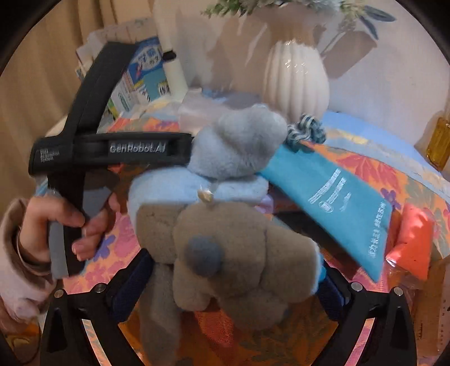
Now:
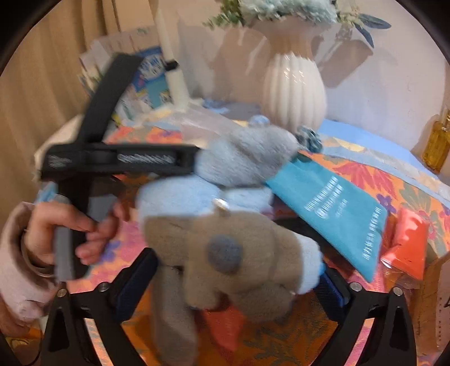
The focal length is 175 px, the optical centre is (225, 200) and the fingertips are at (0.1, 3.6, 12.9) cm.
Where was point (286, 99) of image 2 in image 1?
[287, 88]
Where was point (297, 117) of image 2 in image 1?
[299, 107]
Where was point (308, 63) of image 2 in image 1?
[310, 51]
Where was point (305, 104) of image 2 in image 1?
[307, 94]
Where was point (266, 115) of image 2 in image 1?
[265, 104]
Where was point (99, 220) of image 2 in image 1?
[93, 214]
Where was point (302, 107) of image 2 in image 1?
[304, 96]
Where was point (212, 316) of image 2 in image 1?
[208, 317]
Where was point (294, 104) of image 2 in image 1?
[296, 93]
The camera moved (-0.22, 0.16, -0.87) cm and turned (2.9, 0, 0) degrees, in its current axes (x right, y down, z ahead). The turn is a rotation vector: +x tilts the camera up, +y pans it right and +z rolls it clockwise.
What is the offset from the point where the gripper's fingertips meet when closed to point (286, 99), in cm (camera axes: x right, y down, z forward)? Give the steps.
Match in image 1: (287, 88)
Lens distortion: too large to triangulate
Depth by eye ≈ 16.4 cm
Right of the camera ≈ 6.9 cm
Down from the camera ≈ -11.4 cm
Offset = (right, down, depth) - fingertips = (6.9, -11.4, 16.4) - (0.1, 3.6, 12.9) = (6.8, -15.0, 3.5) cm
Between the fingers? no
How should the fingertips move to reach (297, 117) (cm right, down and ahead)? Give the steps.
Match in image 1: (299, 107)
Lens distortion: too large to triangulate
Depth by eye ≈ 17.3 cm
Right of the camera ≈ 8.3 cm
Down from the camera ≈ -9.6 cm
Offset = (right, down, depth) - fingertips = (8.3, -9.6, 17.3) - (0.1, 3.6, 12.9) = (8.2, -13.2, 4.4) cm
Between the fingers? no
